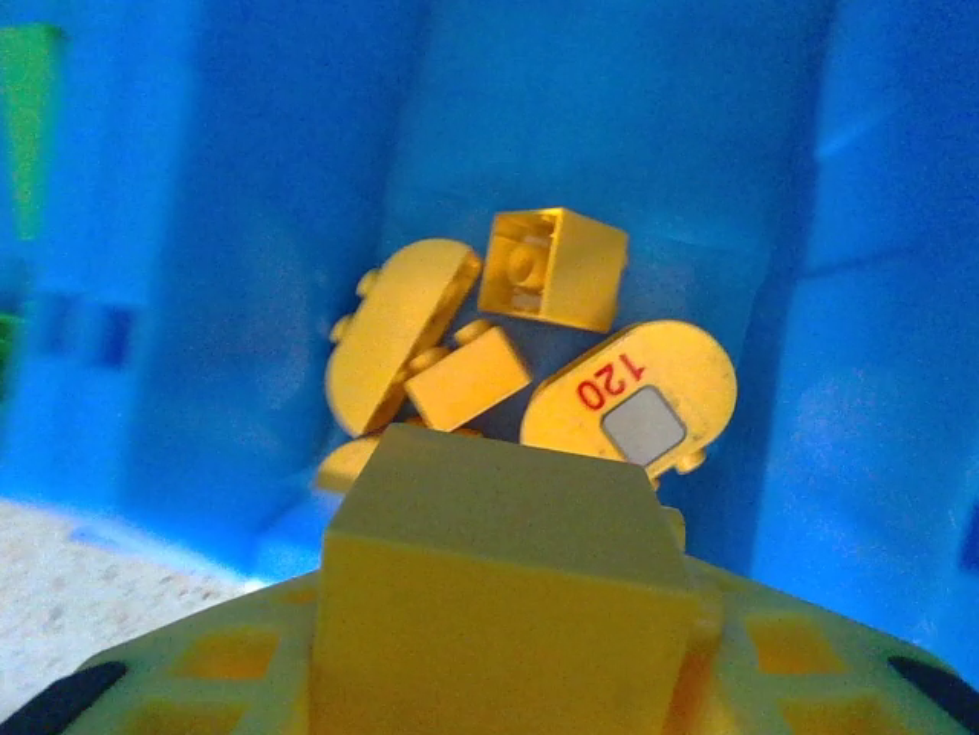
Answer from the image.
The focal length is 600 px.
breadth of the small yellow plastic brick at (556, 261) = 4.1cm
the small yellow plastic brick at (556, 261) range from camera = 16.4cm
